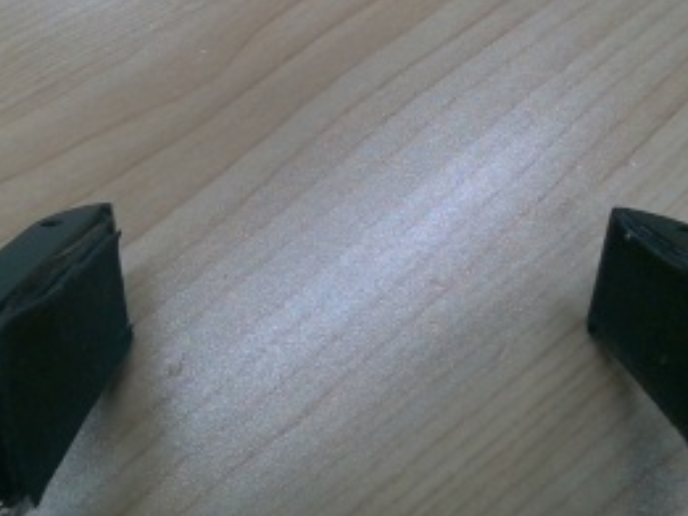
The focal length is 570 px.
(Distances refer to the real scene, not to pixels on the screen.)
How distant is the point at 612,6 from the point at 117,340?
135 millimetres

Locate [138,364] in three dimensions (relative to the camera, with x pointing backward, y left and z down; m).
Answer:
(-0.098, 0.036, 0.019)

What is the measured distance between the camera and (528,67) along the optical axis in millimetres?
130

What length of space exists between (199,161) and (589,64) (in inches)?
3.56

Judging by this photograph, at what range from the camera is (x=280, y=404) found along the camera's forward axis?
0.098 meters

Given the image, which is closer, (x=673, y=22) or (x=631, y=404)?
(x=631, y=404)

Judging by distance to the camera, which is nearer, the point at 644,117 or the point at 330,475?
the point at 330,475

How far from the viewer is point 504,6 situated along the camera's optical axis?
5.41 inches

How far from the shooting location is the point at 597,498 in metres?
0.095

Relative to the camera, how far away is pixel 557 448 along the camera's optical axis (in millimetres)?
98

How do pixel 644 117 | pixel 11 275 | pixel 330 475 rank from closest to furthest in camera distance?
1. pixel 11 275
2. pixel 330 475
3. pixel 644 117

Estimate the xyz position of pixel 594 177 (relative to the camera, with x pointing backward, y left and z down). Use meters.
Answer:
(-0.120, -0.052, -0.017)

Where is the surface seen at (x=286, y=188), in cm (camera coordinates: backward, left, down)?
(-11.4, 1.2, -1.4)

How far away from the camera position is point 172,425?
0.312 feet

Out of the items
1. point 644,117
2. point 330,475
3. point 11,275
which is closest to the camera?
point 11,275

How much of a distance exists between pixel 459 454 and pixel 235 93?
8.5cm

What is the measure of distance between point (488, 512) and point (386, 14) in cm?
10.7

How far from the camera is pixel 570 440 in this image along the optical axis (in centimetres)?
9.9

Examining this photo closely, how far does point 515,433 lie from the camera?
9.8 centimetres

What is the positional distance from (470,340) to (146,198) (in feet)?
0.221

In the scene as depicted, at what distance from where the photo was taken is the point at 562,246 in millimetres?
113
